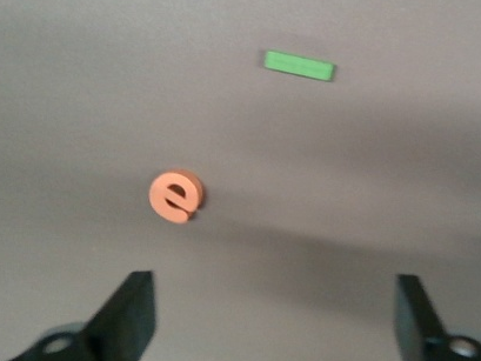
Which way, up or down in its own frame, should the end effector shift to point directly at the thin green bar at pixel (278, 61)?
Up.

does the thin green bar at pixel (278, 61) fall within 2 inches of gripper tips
No.

